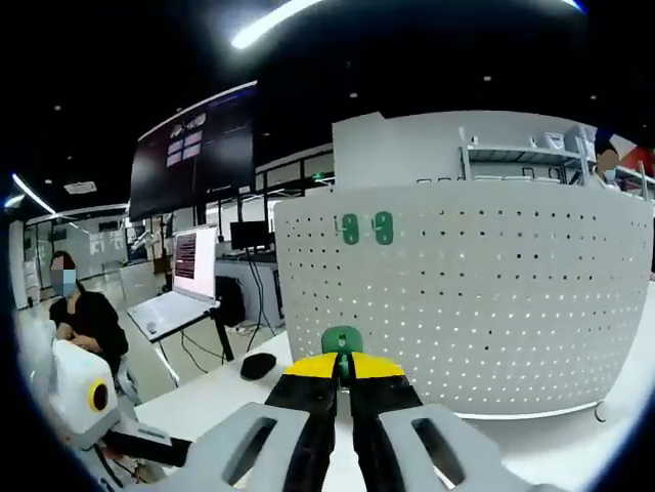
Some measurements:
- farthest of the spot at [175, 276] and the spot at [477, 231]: spot at [175, 276]
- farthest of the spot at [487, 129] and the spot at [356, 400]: spot at [487, 129]
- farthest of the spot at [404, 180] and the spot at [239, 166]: spot at [404, 180]
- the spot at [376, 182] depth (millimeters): 2765
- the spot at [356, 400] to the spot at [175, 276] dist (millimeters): 901
